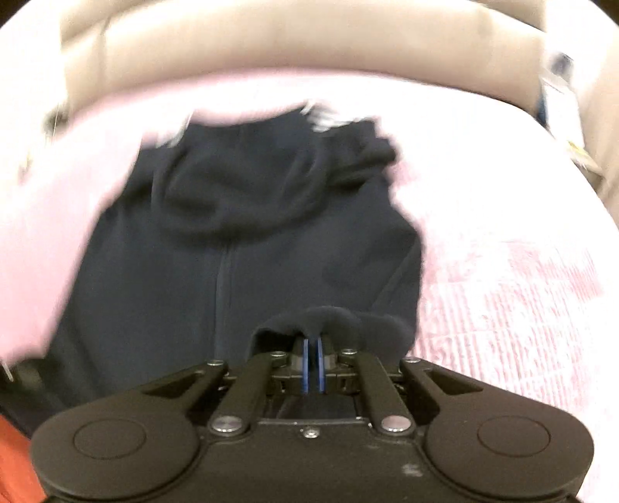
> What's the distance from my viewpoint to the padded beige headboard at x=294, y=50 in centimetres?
69.6 cm
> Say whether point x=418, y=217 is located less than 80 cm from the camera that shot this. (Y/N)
Y
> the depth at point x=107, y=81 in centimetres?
69.1 cm
